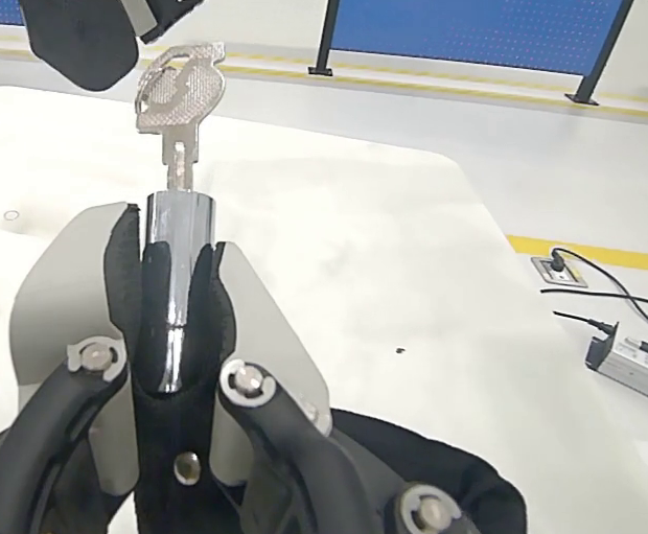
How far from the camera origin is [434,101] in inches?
113.62

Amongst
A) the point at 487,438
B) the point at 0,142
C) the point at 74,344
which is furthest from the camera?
the point at 0,142

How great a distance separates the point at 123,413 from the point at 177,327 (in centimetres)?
2.8

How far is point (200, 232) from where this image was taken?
0.410 feet

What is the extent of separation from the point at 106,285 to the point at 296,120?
2.39 metres

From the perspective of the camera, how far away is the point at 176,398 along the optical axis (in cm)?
10.4

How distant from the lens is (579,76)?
3181 mm

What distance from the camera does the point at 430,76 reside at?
3.20 meters

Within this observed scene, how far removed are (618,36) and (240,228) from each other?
126.91 inches

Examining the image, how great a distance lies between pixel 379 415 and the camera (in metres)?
0.30

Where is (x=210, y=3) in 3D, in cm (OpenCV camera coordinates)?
(-62.8, -154.1, 281.4)

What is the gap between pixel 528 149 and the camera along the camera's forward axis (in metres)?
2.51

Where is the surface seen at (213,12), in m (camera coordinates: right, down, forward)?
(-0.614, -1.501, 2.840)

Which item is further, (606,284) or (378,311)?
(606,284)

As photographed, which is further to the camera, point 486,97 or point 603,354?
point 486,97

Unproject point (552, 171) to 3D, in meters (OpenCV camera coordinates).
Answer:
(0.915, -0.393, 2.353)

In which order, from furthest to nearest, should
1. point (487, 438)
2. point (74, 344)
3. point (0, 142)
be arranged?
1. point (0, 142)
2. point (487, 438)
3. point (74, 344)

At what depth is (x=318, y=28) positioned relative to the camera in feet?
9.56

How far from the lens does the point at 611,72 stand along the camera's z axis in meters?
3.40

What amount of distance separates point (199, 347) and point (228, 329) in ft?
0.03

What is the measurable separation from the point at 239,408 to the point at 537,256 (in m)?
1.81

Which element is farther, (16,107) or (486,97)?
(486,97)

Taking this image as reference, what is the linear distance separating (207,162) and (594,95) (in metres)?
3.44
